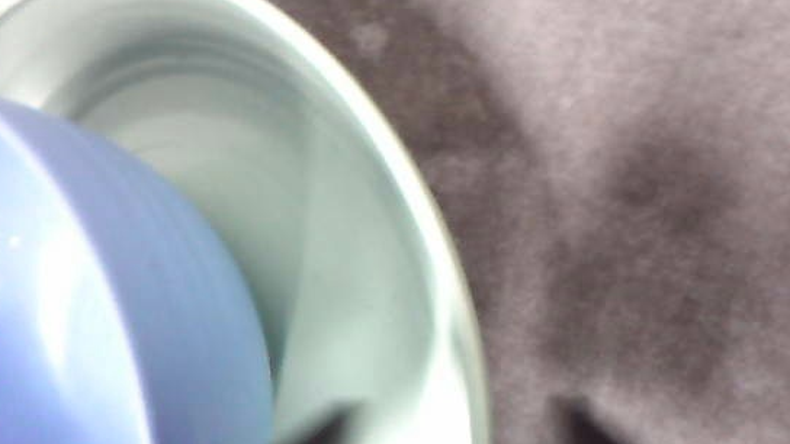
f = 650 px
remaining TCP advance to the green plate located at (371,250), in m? 0.038 m
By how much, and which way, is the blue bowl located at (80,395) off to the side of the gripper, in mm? 101 mm to the left
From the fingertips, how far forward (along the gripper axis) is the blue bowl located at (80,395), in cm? 4.8 cm
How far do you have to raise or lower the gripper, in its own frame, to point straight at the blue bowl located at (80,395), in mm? 25 mm down
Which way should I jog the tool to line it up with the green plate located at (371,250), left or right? left
